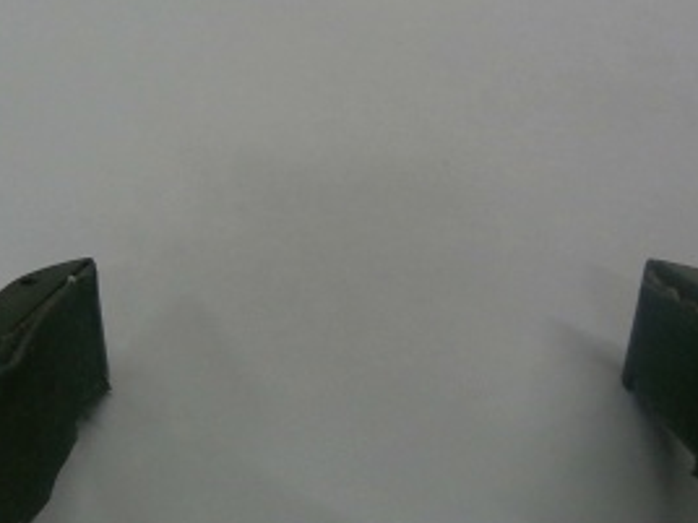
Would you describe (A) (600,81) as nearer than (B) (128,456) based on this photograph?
No

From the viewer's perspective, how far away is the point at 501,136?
13.7 centimetres

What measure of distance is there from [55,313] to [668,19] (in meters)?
0.183

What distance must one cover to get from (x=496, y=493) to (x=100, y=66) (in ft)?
0.455

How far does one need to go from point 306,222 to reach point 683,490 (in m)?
0.081

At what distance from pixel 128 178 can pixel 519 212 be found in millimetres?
86

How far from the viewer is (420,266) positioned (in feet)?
0.376

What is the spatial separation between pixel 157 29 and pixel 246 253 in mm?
86

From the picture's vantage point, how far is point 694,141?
139 millimetres

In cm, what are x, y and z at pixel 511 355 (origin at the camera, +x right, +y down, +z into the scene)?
(2.9, 1.7, 10.4)

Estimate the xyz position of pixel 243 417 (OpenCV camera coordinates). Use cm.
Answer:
(-1.8, 2.6, 9.5)

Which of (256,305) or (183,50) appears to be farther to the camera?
(183,50)

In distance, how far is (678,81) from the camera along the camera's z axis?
15.3 centimetres

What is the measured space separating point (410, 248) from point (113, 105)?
0.083m

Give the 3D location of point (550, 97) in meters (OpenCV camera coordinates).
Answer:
(0.051, -0.042, 0.146)

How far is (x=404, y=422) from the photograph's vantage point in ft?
0.316

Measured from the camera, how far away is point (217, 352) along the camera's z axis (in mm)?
102

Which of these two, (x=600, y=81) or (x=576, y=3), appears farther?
(x=576, y=3)

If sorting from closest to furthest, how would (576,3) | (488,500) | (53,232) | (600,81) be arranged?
1. (488,500)
2. (53,232)
3. (600,81)
4. (576,3)

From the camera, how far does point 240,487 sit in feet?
0.293

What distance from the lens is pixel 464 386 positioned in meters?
0.100

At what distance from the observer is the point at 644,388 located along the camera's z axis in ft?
0.305

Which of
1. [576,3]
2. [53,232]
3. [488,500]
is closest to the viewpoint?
[488,500]
